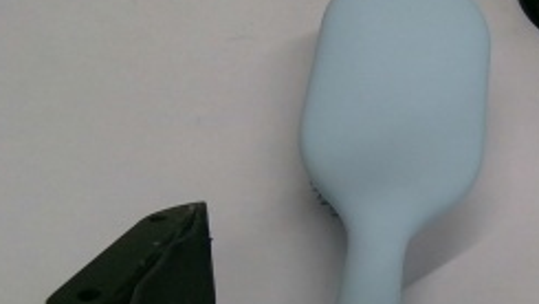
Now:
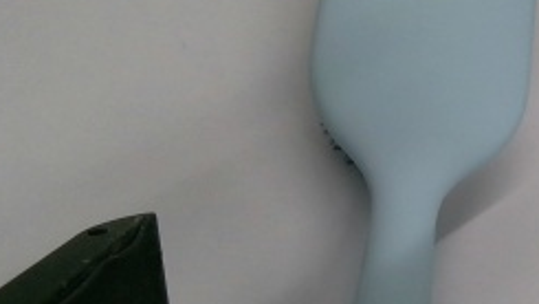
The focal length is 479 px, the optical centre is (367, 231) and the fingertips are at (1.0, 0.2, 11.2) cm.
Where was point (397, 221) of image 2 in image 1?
[369, 253]
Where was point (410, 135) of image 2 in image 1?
[380, 183]
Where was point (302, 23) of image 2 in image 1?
[298, 101]
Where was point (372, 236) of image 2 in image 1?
[346, 268]
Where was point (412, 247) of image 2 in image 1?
[382, 273]
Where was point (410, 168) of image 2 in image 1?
[379, 211]
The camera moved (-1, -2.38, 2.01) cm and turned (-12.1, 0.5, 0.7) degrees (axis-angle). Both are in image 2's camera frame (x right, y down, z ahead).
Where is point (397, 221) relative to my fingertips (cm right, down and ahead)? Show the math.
Match in image 1: (369, 253)
Lens distortion: small
Corrected for the turn = (369, 253) rotated by (12.1, -0.5, -0.7) degrees = (364, 151)
Disparity in y = 151 - 221 = -70 px
Pixels from centre = 151 - 231 = -80 px
Depth = (focal length * move down - pixels from centre * move ahead) / disparity = (479 * (-2.38) - (-80) * 2.01) / (-70) = (-1140.02 - (-160.8)) / (-70) = -979.22 / (-70) = 14.0 cm
Right of the camera = (x - centre x) * depth / focal length = (397 - 367) * 14.0 / 479 = 0.9 cm
Down from the camera = (y - centre y) * depth / focal length = (221 - 231) * 14.0 / 479 = -0.3 cm
Offset = (right, down, depth) - fingertips = (0.9, -0.3, 14.0) - (1.0, 0.2, 11.2) = (-0.1, -0.5, 2.8) cm
Between the fingers? no
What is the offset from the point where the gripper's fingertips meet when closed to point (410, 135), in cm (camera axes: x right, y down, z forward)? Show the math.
Match in image 1: (380, 183)
Lens distortion: small
Corrected for the turn = (380, 183) rotated by (12.1, -0.5, -0.7) degrees = (375, 77)
Disparity in y = 77 - 135 = -58 px
Pixels from centre = 77 - 231 = -154 px
Depth = (focal length * move down - pixels from centre * move ahead) / disparity = (479 * (-2.38) - (-154) * 2.01) / (-58) = (-1140.02 - (-309.54)) / (-58) = -830.48 / (-58) = 14.3 cm
Right of the camera = (x - centre x) * depth / focal length = (410 - 367) * 14.3 / 479 = 1.3 cm
Down from the camera = (y - centre y) * depth / focal length = (135 - 231) * 14.3 / 479 = -2.9 cm
Offset = (right, down, depth) - fingertips = (1.3, -2.9, 14.3) - (1.0, 0.2, 11.2) = (0.3, -3.1, 3.1) cm
Between the fingers? no
